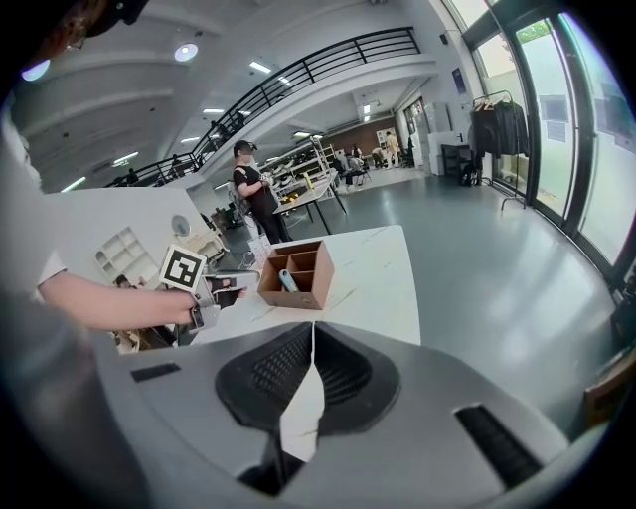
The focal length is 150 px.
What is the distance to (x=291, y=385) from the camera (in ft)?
0.231

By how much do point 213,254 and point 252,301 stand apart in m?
3.932

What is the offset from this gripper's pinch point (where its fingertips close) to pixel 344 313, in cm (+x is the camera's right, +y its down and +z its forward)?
(7.5, 10.1, 24.6)

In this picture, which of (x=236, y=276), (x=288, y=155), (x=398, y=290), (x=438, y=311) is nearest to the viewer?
(x=236, y=276)

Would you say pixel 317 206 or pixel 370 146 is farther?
pixel 370 146

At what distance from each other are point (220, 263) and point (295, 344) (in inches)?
156.41

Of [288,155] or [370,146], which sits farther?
[370,146]

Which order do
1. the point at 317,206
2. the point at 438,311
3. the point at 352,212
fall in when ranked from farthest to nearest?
the point at 352,212 > the point at 317,206 > the point at 438,311

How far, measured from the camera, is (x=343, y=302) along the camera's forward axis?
38.1 centimetres

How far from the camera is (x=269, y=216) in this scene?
177.9 centimetres

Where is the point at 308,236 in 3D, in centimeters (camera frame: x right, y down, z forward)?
(-14.8, -27.2, 264.6)

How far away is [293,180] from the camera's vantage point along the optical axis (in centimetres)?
432.0

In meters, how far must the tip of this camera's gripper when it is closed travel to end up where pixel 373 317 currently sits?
0.267

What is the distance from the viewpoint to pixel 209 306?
23.1 cm

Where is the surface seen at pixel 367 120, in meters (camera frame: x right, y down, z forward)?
(1.884, -4.899, 4.435)

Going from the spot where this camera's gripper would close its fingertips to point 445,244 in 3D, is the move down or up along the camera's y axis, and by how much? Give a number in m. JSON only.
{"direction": "up", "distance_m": 0.135}

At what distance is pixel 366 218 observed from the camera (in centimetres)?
251.1

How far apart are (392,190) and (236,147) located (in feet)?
10.370

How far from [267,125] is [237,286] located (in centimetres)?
456.2

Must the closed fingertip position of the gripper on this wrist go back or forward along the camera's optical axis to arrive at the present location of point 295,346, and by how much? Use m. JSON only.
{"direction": "back", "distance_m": 0.030}

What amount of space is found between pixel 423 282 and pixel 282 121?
4.415 meters

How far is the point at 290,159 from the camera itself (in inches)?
153.86

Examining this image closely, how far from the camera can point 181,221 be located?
2.980 meters

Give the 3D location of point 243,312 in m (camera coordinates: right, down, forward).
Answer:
(-0.261, 0.219, 0.486)

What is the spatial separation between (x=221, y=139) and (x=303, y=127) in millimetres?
2935

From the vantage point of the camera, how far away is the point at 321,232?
2.574 meters

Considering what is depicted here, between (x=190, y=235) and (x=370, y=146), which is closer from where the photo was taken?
(x=190, y=235)
